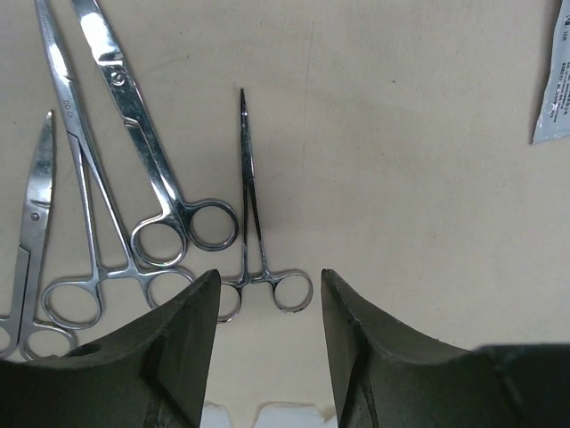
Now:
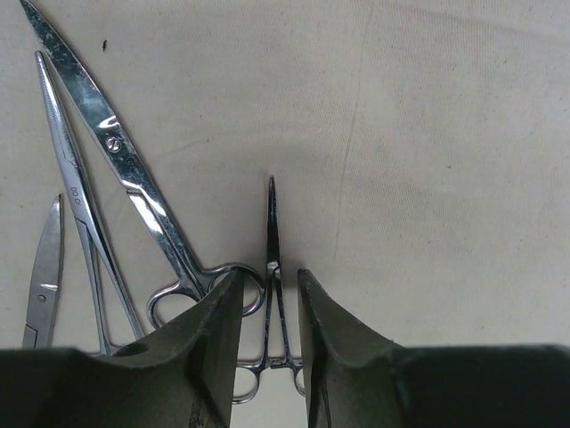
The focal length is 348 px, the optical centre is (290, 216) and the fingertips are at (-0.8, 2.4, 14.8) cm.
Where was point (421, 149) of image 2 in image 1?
[370, 65]
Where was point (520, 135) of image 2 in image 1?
[449, 53]
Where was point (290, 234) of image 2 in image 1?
[262, 148]
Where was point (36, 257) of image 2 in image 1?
[29, 175]
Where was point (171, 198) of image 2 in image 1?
[156, 114]
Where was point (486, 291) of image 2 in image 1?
[434, 200]
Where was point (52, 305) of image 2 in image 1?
[46, 224]
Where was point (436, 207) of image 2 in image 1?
[386, 119]
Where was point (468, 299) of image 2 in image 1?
[419, 208]
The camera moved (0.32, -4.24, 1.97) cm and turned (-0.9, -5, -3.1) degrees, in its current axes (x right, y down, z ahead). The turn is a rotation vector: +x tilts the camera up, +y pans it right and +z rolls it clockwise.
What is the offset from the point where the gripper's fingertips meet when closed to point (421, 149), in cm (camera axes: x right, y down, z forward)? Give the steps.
In image 1: (370, 65)
Lens distortion: small
With the camera's turn undone = (370, 65) rotated by (0.9, 5, 3.1) degrees = (412, 60)
Disparity in y = 60 − 149 = -89 px
Pixels from centre = 60 − 216 = -156 px
Depth = (focal length × move down − pixels from centre × move ahead) ÷ disparity = (348 × (-4.24) − (-156) × 1.97) ÷ (-89) = (-1475.52 − (-307.32)) ÷ (-89) = -1168.2 ÷ (-89) = 13.1 cm
Right of the camera = (x − centre x) × depth ÷ focal length = (421 − 290) × 13.1 ÷ 348 = 4.9 cm
Down from the camera = (y − centre y) × depth ÷ focal length = (149 − 216) × 13.1 ÷ 348 = -2.5 cm
Offset = (right, down, depth) − fingertips = (4.9, -2.5, 13.1) − (-0.8, 2.4, 14.8) = (5.7, -4.9, -1.7) cm
Would the fingertips close on that exact spot? no
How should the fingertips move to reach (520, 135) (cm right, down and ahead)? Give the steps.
In image 1: (449, 53)
Lens distortion: small
With the camera's turn undone = (449, 53) rotated by (0.9, 5, 3.1) degrees = (498, 49)
Disparity in y = 49 − 135 = -86 px
Pixels from centre = 49 − 216 = -167 px
Depth = (focal length × move down − pixels from centre × move ahead) ÷ disparity = (348 × (-4.24) − (-167) × 1.97) ÷ (-86) = (-1475.52 − (-328.99)) ÷ (-86) = -1146.53 ÷ (-86) = 13.3 cm
Right of the camera ≈ 8.9 cm
Down from the camera ≈ -3.2 cm
Offset = (right, down, depth) − fingertips = (8.9, -3.2, 13.3) − (-0.8, 2.4, 14.8) = (9.7, -5.6, -1.5) cm
Would the fingertips close on that exact spot? no
